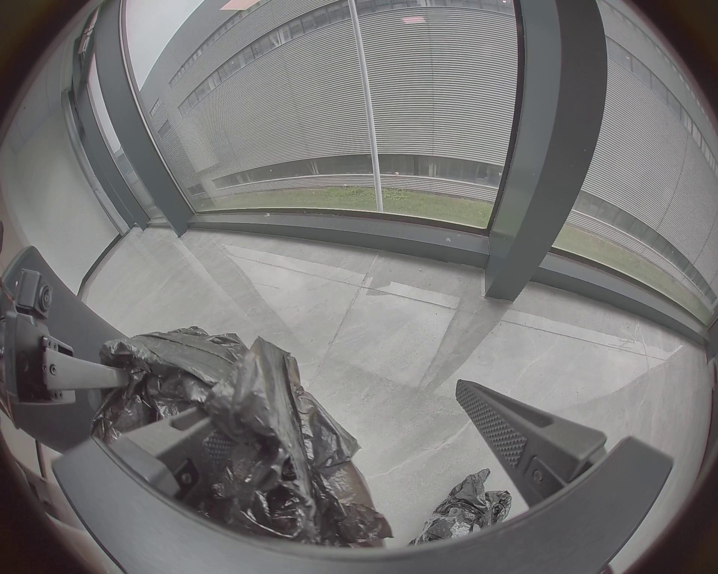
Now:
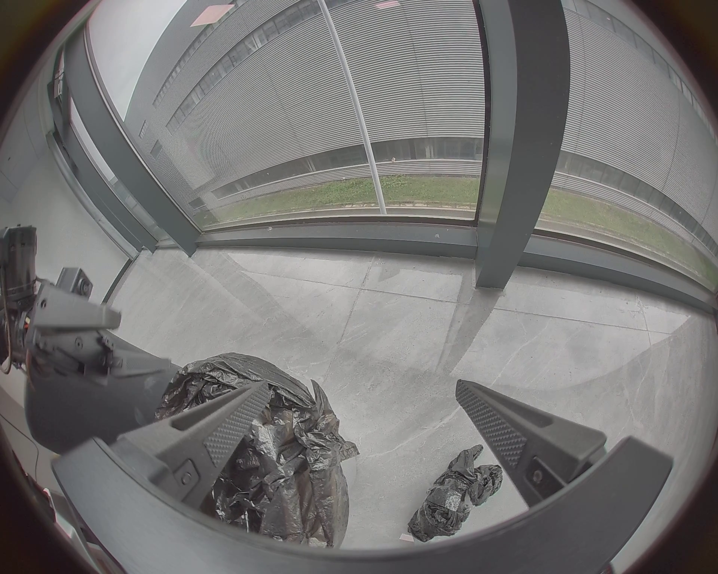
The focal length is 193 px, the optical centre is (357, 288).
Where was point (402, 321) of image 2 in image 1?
[406, 326]
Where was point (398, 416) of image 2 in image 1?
[395, 433]
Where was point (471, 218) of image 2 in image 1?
[484, 226]
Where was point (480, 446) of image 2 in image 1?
[487, 470]
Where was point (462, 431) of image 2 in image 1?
[467, 454]
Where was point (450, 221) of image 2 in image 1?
[462, 227]
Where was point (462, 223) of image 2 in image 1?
[474, 231]
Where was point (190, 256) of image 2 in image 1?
[179, 236]
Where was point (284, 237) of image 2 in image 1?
[281, 225]
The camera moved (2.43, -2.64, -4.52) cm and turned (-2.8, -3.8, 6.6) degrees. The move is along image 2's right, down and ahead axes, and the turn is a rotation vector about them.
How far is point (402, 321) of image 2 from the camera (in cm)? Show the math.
In image 1: (406, 326)
Lens distortion: small
With the camera's turn undone = (406, 326) rotated by (2.8, 3.8, -6.6) degrees = (423, 310)
Parallax in x = 423 - 402 = 21 px
Pixels from centre = 423 - 357 = 66 px
Depth = (focal length * move right - pixels from centre * move ahead) / parallax = (193 * 2.43 - 66 * (-4.52)) / 21 = (468.99 - (-298.32)) / 21 = 767.31 / 21 = 36.5 cm
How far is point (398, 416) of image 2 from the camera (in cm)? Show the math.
In image 1: (395, 433)
Lens distortion: too large to triangulate
Estimated depth: about 28.3 cm
